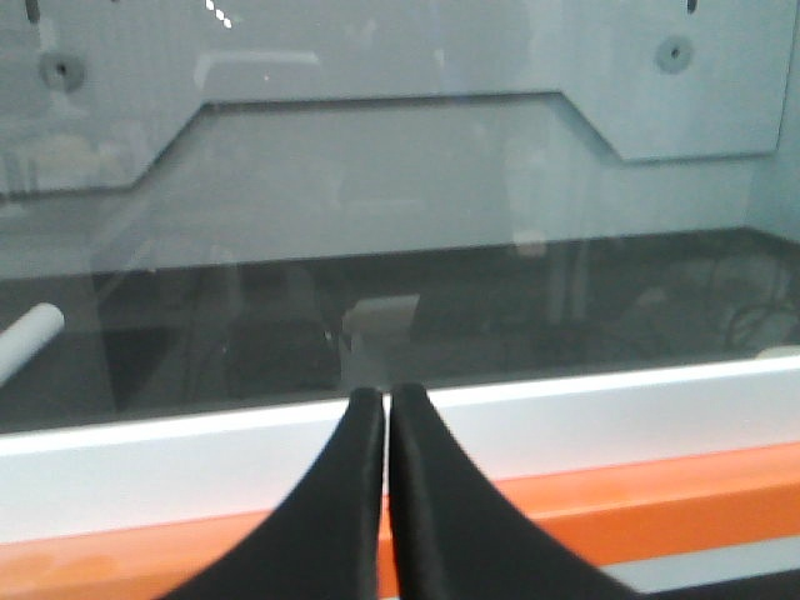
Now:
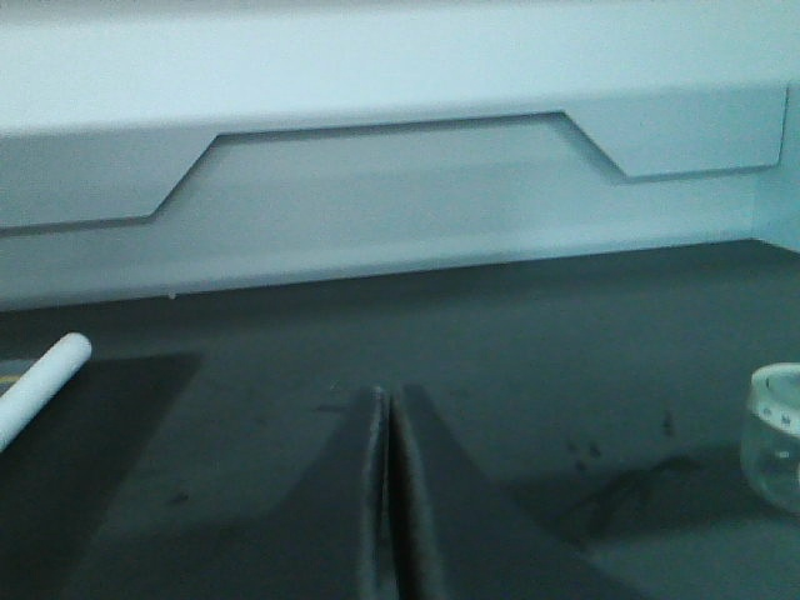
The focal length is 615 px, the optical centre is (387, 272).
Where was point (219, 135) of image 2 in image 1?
[204, 105]
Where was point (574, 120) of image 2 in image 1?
[572, 101]
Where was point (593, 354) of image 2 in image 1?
[584, 336]
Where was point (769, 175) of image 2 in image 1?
[766, 162]
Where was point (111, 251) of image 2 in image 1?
[91, 222]
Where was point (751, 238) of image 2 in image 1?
[744, 224]
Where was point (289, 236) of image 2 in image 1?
[276, 211]
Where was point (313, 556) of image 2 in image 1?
on the gripper
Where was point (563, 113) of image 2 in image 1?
[561, 93]
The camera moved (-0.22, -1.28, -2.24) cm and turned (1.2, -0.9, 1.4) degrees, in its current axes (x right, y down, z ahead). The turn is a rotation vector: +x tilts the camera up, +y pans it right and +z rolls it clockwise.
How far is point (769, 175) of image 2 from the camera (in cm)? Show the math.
Same point in image 1: (766, 162)
Lens distortion: small
With the camera's turn undone = (766, 162) rotated by (-1.2, 0.9, -1.4) degrees = (775, 165)
Shift in y = 165 - 175 = -10 px
Pixels from centre = 165 - 272 = -107 px
Depth = (focal length * move down - pixels from centre * move ahead) / shift = (615 * (-1.28) - (-107) * (-2.24)) / (-10) = (-787.2 - 239.68) / (-10) = -1026.88 / (-10) = 102.7 cm
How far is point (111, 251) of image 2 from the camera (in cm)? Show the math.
Same point in image 1: (91, 222)
Lens distortion: small
With the camera's turn undone = (91, 222) rotated by (-1.2, 0.9, -1.4) degrees = (102, 242)
Shift in x = 102 - 111 = -9 px, too small to triangulate
Depth ≈ 92.6 cm
